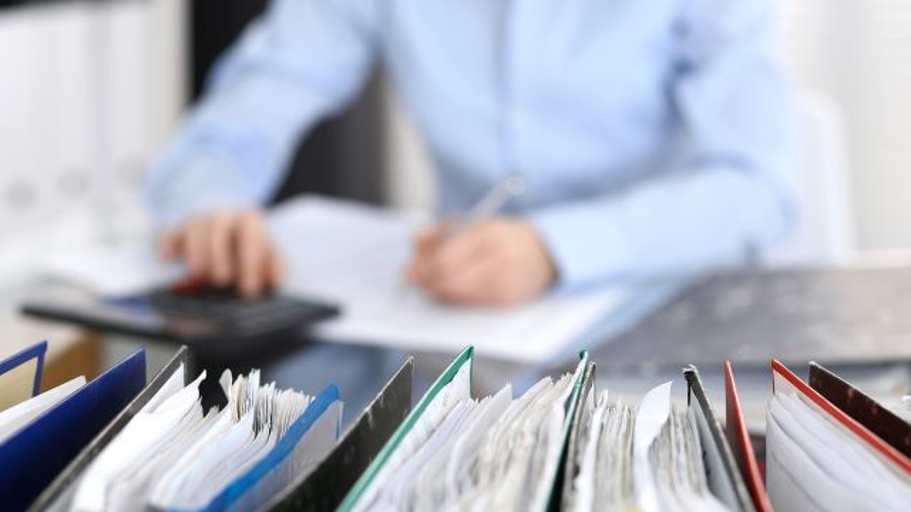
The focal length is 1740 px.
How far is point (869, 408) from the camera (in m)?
0.747
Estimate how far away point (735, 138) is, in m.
1.346
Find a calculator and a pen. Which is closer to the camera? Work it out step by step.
Calculator: pixel (187, 316), depth ≈ 116.4 cm
Pen: pixel (481, 212), depth ≈ 137.8 cm
Comparison: 116.4 < 137.8
Closer: calculator
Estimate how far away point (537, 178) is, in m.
1.465
